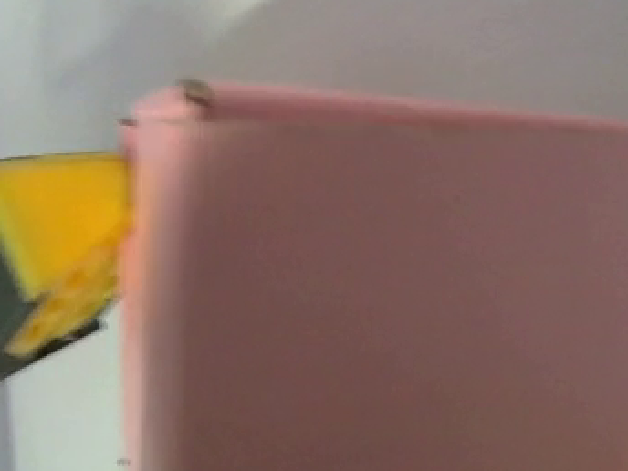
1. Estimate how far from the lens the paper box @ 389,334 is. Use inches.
2.4
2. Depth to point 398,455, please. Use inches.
2.5
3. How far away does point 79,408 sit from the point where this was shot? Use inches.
15.9
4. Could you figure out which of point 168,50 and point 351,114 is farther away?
point 168,50
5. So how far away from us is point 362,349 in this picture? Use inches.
2.4
